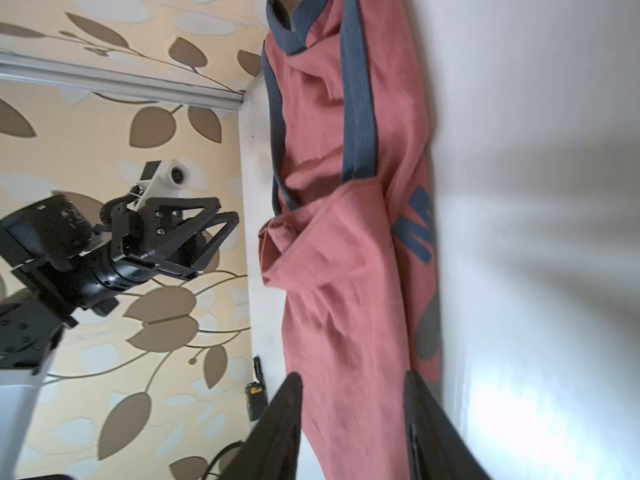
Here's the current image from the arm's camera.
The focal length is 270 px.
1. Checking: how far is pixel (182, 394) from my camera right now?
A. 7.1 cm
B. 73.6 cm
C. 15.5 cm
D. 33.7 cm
B.
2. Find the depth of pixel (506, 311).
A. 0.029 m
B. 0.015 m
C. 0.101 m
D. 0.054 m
C.
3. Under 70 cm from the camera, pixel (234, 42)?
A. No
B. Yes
B.
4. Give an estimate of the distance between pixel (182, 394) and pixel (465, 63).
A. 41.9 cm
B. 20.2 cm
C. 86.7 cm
C.
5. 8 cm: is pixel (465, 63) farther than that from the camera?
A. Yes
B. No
A.
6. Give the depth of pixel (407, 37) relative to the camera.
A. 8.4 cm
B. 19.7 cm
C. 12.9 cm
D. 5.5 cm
C.
